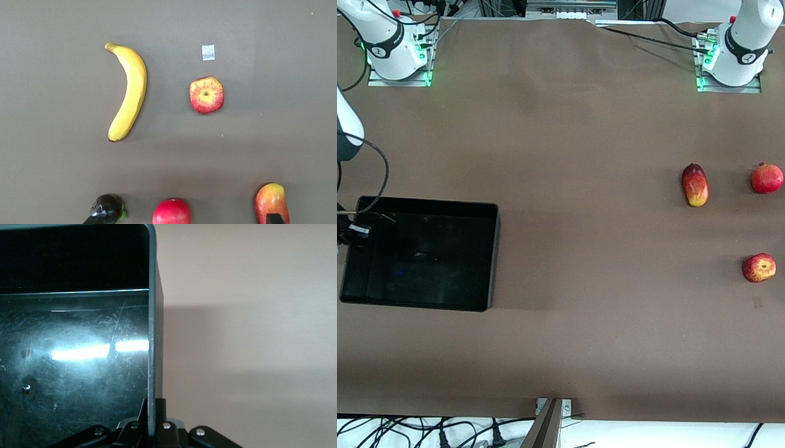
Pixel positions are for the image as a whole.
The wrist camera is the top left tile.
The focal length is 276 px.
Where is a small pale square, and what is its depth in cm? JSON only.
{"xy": [209, 51], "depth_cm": 54.0}
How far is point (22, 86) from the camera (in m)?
0.546
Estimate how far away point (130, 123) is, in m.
0.531
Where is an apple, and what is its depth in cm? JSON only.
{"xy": [207, 94], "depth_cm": 49.1}
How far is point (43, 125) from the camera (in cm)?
55.5
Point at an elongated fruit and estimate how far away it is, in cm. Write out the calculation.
Position in the image: (272, 207)
Endpoints: (255, 214), (287, 208)
Span in pixels = sqrt((287 - 255)^2 + (214 - 208)^2) = 33 px
Real span: about 6.3 cm
Distance = focal length * real span / span in pixels = 276 * 6.3 / 33 = 52.7 cm
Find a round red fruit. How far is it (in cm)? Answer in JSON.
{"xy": [171, 219], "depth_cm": 51.3}
